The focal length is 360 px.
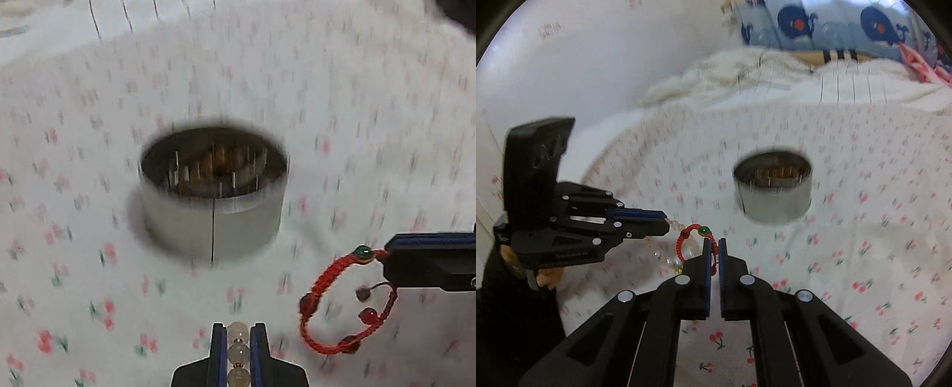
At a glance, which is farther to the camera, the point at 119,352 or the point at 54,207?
the point at 54,207

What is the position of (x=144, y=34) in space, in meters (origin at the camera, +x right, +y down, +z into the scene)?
(-0.126, -0.224, 0.454)

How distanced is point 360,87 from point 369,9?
385mm

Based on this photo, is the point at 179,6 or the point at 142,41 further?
the point at 179,6

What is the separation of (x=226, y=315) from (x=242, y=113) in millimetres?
206

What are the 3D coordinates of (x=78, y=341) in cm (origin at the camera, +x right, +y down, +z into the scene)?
(-9.0, 8.1, 17.4)

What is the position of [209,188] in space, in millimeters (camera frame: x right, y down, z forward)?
(-18, -3, 228)

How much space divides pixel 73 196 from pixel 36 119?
128 mm

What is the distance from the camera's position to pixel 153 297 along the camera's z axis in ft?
0.651

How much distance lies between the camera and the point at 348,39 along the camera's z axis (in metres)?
0.485

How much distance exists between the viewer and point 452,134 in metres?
0.338

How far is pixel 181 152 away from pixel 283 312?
0.131 m

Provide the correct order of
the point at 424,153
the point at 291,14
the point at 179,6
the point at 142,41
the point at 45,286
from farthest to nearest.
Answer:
the point at 179,6 > the point at 291,14 > the point at 142,41 > the point at 424,153 > the point at 45,286

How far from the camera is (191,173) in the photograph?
24.9 cm

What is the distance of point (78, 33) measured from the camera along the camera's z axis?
19.14 inches

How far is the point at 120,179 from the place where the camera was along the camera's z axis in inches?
10.58

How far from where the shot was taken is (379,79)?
15.93 inches

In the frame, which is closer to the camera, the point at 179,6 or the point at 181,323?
the point at 181,323

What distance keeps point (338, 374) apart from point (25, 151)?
0.302m

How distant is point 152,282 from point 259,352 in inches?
4.86

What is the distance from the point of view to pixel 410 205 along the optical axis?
269mm

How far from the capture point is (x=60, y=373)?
160 millimetres

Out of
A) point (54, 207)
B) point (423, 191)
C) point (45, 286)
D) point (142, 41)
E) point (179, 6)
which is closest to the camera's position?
point (45, 286)
